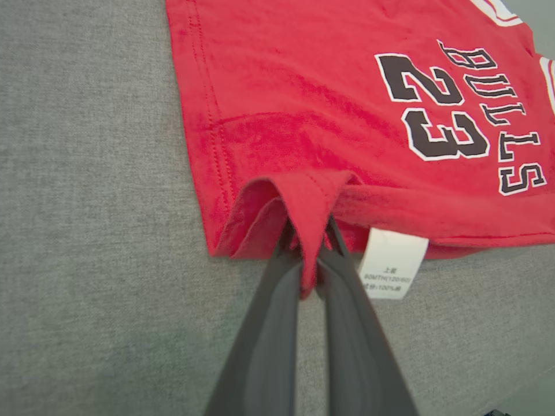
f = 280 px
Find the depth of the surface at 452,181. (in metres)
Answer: 0.189 m
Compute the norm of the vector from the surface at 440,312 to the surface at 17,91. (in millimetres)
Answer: 252 mm
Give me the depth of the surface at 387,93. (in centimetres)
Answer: 19.7 cm
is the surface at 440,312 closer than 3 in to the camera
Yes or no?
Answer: No
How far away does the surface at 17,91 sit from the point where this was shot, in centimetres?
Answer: 13.2 cm
